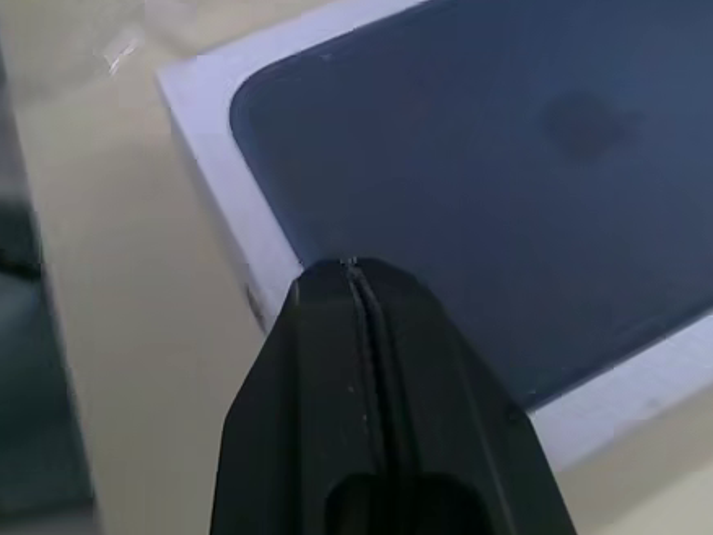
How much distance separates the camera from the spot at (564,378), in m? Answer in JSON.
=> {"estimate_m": 0.10}
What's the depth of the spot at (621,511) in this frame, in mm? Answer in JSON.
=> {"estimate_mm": 112}
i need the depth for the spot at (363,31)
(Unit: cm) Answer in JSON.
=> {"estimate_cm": 12}
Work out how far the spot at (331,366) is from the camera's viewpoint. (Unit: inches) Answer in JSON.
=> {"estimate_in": 3}
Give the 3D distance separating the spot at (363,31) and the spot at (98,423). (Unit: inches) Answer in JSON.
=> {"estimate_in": 4}
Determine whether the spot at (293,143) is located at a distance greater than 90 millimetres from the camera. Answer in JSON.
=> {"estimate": true}
